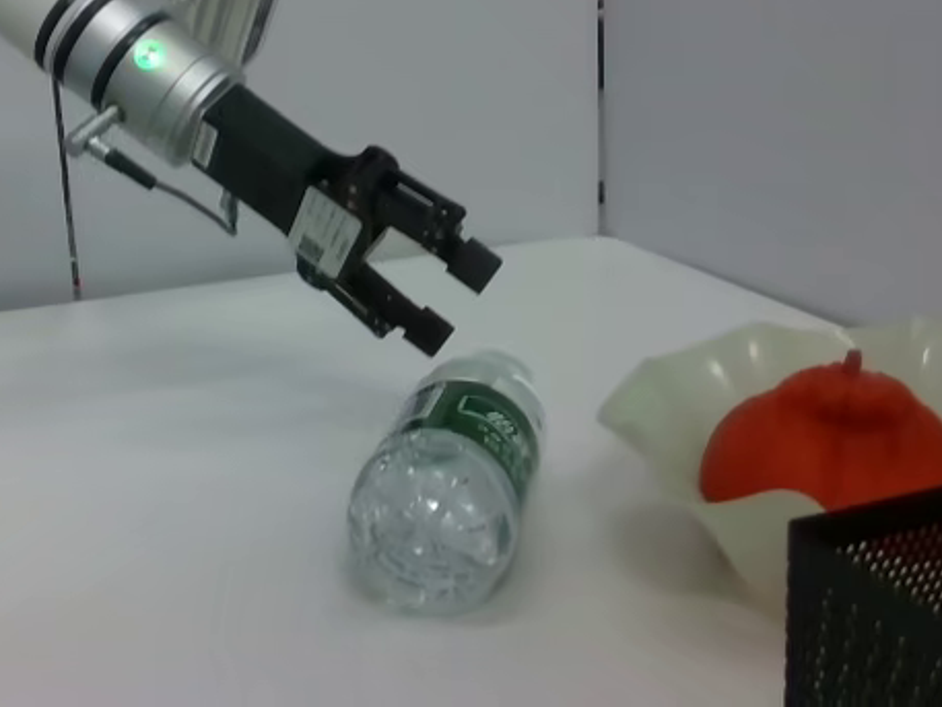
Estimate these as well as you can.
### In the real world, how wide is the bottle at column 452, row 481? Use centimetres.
5.9cm

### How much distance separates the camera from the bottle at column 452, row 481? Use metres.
0.430m

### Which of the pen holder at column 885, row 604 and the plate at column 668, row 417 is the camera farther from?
the plate

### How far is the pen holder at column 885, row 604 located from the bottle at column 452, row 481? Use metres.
0.201m

